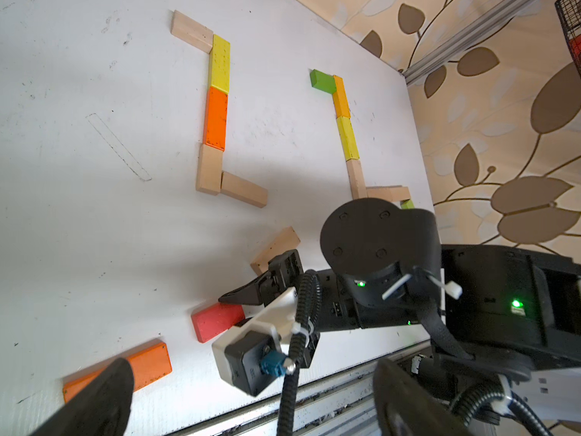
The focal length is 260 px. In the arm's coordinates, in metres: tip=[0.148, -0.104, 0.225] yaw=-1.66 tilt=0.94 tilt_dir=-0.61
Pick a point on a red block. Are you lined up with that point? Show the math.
Red block: pixel (217, 322)
Where the gripper would land, going straight down: (137, 334)
Error right in the image ~ 0.083 m
Error up in the image ~ 0.009 m
Image right, in the arm's axes = (cos(yaw), sin(yaw)) = (cos(-1.66), sin(-1.66)) = (-0.089, -0.996)
Image up, in the arm's axes = (-sin(yaw), cos(yaw)) = (0.996, -0.089)
Move = error right * image right + error up * image up = 0.083 * (-0.089, -0.996) + 0.009 * (0.996, -0.089) = (0.002, -0.083) m
Target = tip + move = (0.148, -0.104) + (0.002, -0.083) = (0.150, -0.187) m
Length of the move = sqrt(0.002**2 + (-0.083)**2) = 0.083 m
Lined up (within 0.02 m)? 0.083 >= 0.02, so no
